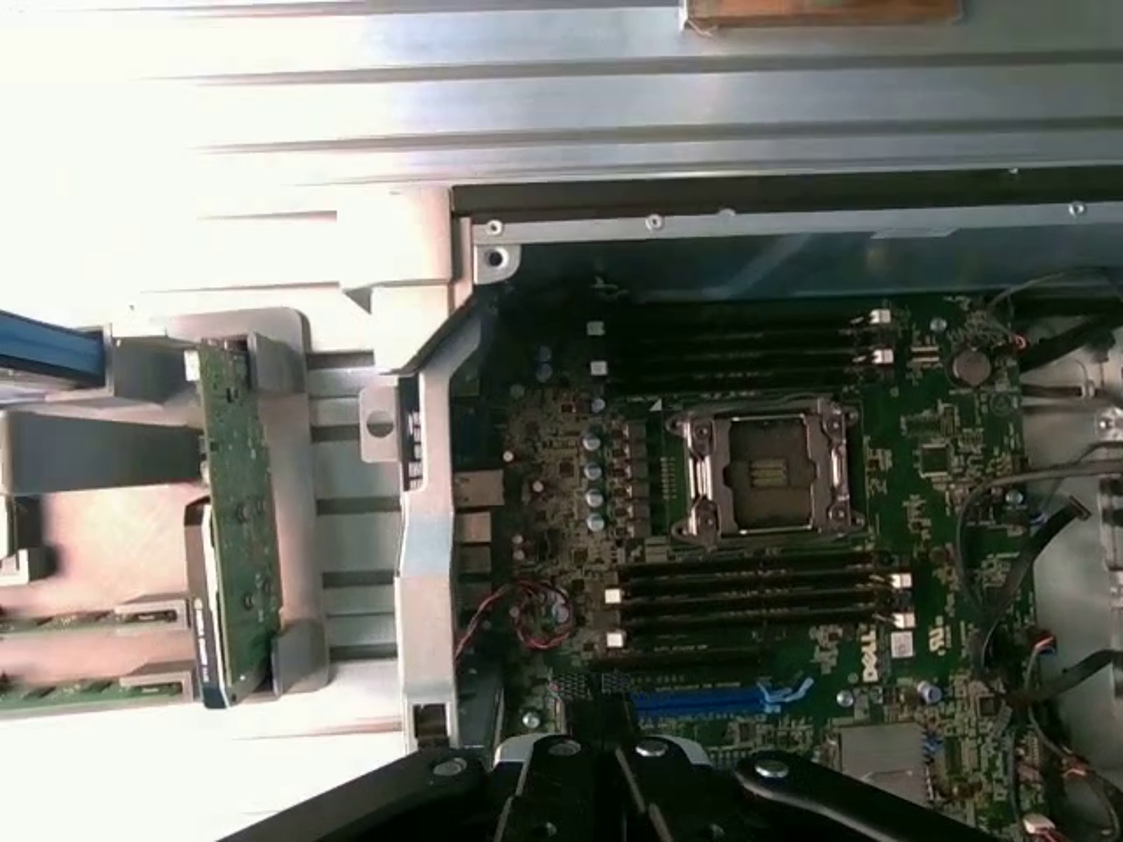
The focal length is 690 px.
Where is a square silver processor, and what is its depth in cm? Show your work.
Pixel: (765, 463)
Edges: (689, 476), (846, 468)
Size in the image = sqrt((846 - 689)^2 + (476 - 468)^2) = 157 px
True size ≈ 8.4 cm
Depth = focal length * true size / size in the image = 690 * 8.4 / 157 = 36.9 cm
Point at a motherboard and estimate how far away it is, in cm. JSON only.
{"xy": [730, 483], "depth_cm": 36.1}
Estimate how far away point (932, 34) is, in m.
0.398
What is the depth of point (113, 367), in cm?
33.1
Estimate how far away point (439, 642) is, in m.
0.209
